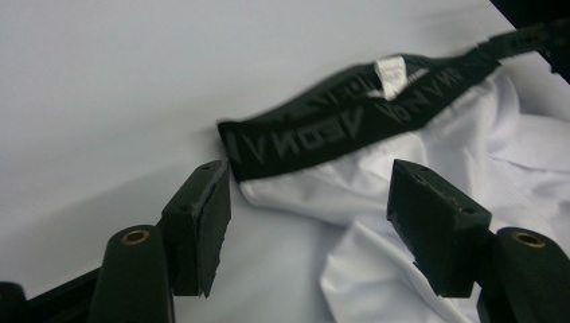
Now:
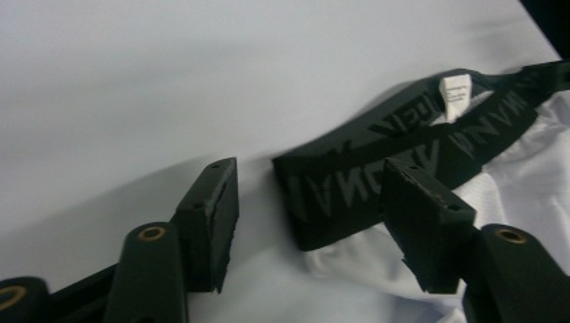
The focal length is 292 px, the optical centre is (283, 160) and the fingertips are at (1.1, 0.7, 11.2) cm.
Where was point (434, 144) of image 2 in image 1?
[358, 110]
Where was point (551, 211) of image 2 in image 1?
[462, 158]
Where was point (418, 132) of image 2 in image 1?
[349, 104]
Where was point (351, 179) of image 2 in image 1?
[285, 139]
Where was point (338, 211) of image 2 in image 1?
[270, 160]
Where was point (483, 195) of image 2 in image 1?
[411, 152]
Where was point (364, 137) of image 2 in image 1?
[302, 110]
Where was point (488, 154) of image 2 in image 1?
[421, 120]
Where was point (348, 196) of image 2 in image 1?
[281, 150]
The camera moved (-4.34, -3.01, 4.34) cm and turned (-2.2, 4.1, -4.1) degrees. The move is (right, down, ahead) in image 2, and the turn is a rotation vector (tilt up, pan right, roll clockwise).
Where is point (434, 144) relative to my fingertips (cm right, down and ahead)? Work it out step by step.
Match in image 1: (358, 110)
Lens distortion: small
Without the rotation = (358, 110) rotated by (2.2, -4.1, 4.1) degrees = (340, 104)
Parallax in x = 340 − 434 = -94 px
Pixels from centre = 340 − 283 = 57 px
Depth = (focal length × move right − pixels from centre × move ahead) ÷ parallax = (292 × (-4.34) − 57 × 4.34) ÷ (-94) = (-1267.28 − 247.38) ÷ (-94) = -1514.66 ÷ (-94) = 16.1 cm
Right of the camera = (x − centre x) × depth ÷ focal length = (434 − 283) × 16.1 ÷ 292 = 8.3 cm
Down from the camera = (y − centre y) × depth ÷ focal length = (144 − 160) × 16.1 ÷ 292 = -0.9 cm
From the fingertips = (right, down, depth) − fingertips = (8.3, -0.9, 16.1) − (1.1, 0.7, 11.2) = (7.2, -1.6, 4.9) cm
Is that point where the fingertips would close? no
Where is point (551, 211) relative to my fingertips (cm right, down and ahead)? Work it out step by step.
Match in image 1: (462, 158)
Lens distortion: small
Without the rotation = (462, 158) rotated by (2.2, -4.1, 4.1) degrees = (435, 159)
Parallax in x = 435 − 551 = -116 px
Pixels from centre = 435 − 283 = 152 px
Depth = (focal length × move right − pixels from centre × move ahead) ÷ parallax = (292 × (-4.34) − 152 × 4.34) ÷ (-116) = (-1267.28 − 659.68) ÷ (-116) = -1926.96 ÷ (-116) = 16.6 cm
Right of the camera ≈ 15.4 cm
Down from the camera ≈ 2.9 cm
From the fingertips = (right, down, depth) − fingertips = (15.4, 2.9, 16.6) − (1.1, 0.7, 11.2) = (14.3, 2.2, 5.4) cm
Is that point where the fingertips would close? no
